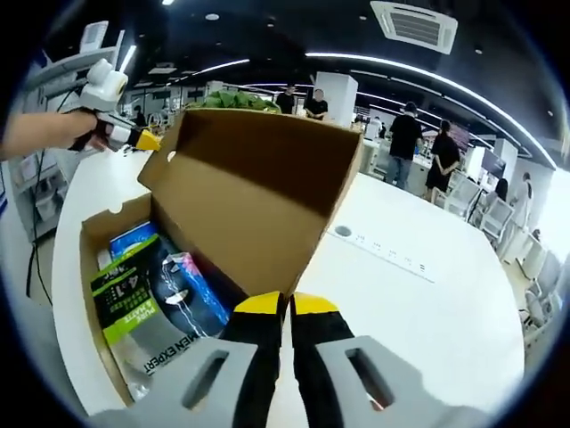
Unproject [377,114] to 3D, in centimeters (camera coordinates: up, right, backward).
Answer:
(334.5, 319.4, -534.6)

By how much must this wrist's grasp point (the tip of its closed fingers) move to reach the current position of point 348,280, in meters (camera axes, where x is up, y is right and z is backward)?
(-0.063, 0.096, -0.163)

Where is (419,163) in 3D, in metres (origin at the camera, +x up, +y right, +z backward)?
(0.697, 1.988, -2.190)

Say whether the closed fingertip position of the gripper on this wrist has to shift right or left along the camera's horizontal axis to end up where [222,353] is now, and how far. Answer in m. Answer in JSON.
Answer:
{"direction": "left", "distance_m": 0.035}

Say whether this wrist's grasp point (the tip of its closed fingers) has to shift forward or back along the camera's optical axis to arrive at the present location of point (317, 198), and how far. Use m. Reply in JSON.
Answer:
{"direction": "forward", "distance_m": 0.037}

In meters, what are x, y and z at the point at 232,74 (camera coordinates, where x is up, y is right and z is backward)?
(4.641, -1.813, -4.973)

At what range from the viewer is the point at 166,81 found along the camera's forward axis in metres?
4.190

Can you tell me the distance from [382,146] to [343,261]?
281.6 centimetres

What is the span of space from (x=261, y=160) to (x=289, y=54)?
16.636ft

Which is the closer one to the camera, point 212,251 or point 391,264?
point 212,251

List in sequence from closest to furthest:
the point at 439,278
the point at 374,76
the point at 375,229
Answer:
the point at 439,278
the point at 375,229
the point at 374,76

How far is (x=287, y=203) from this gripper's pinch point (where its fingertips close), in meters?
0.080

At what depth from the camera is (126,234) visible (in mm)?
240

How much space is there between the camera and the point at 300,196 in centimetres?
17.3

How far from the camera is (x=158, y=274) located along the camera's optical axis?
15.6 centimetres

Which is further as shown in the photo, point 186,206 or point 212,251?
point 186,206

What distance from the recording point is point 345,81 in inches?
166.35

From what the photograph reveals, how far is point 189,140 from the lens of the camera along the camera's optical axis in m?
0.263

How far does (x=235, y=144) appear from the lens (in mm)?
213

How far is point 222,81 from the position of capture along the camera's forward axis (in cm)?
520.4

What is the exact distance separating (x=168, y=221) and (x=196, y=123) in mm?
156

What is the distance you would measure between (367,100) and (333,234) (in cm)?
681.5

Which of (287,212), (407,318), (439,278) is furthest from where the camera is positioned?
(439,278)

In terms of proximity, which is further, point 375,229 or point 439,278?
point 375,229

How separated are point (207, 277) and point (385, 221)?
0.485m

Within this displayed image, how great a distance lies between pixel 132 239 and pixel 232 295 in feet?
0.742

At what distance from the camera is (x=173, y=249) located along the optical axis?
23.1 centimetres
